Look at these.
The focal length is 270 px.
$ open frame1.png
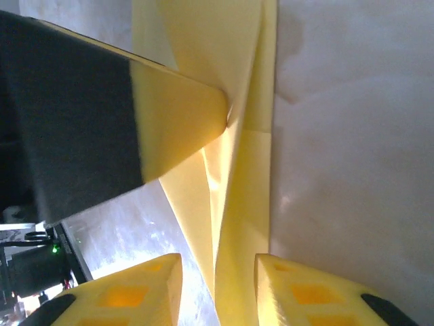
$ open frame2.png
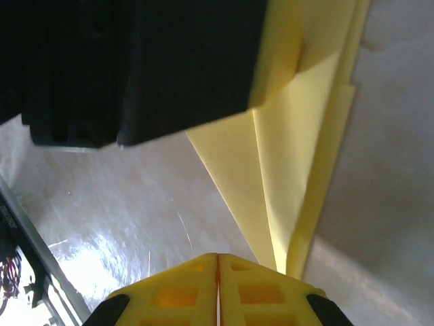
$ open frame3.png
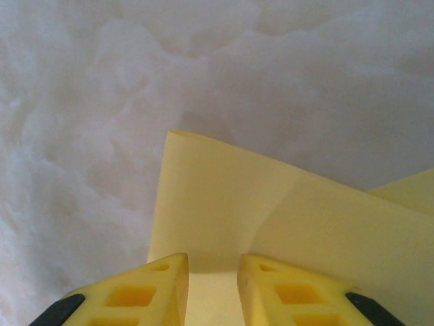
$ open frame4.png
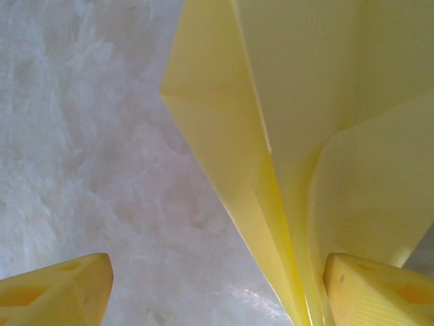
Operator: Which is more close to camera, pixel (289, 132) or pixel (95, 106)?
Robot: pixel (289, 132)
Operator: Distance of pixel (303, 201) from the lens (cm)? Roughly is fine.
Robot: 11 cm
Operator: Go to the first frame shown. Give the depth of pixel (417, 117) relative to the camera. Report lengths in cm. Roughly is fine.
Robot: 6 cm
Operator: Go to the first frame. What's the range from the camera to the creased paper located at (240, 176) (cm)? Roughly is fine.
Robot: 11 cm
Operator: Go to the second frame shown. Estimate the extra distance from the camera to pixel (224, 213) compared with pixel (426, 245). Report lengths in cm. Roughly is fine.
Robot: 5 cm
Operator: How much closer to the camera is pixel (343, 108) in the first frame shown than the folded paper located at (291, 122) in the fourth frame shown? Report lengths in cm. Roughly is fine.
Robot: 4 cm
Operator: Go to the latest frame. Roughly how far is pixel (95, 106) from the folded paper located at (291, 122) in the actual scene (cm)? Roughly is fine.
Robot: 16 cm
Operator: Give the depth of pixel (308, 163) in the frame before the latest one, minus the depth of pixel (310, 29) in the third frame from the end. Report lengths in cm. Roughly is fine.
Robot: -2 cm
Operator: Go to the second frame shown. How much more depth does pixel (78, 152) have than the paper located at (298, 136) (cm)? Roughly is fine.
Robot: 11 cm
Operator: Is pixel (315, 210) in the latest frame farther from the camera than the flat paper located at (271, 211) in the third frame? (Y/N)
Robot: Y
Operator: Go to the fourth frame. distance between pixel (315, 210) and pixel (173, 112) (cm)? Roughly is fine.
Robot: 10 cm
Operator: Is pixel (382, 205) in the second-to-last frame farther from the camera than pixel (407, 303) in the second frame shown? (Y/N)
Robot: N
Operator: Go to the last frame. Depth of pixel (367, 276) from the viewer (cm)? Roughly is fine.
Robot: 7 cm
